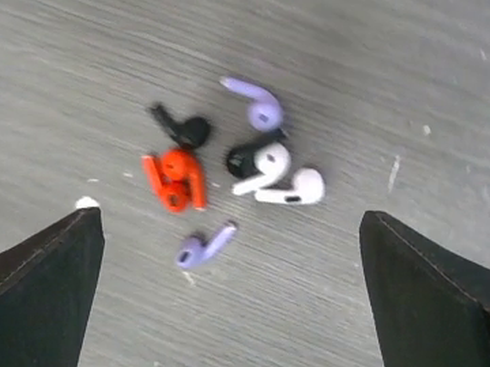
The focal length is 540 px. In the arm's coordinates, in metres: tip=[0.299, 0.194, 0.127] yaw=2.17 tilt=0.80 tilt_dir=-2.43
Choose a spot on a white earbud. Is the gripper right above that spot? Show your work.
White earbud: at (274, 158)
Where the gripper would land: (260, 178)
Error right in the picture ≈ 0.007 m
Error up in the picture ≈ 0.010 m
Picture right, in the arm's axes = (cos(yaw), sin(yaw)) = (cos(2.17), sin(2.17)) = (-0.564, 0.826)
Picture up, in the arm's axes = (-sin(yaw), cos(yaw)) = (-0.826, -0.564)
Move = error right × picture right + error up × picture up = 0.007 × (-0.564, 0.826) + 0.010 × (-0.826, -0.564) = (-0.012, 0.000) m
New position = tip + move = (0.299, 0.194) + (-0.012, 0.000) = (0.287, 0.194) m
Distance to move = √((-0.012)² + 0.000²) = 0.012 m
Lined up (within 0.02 m)? 0.012 < 0.02, so yes
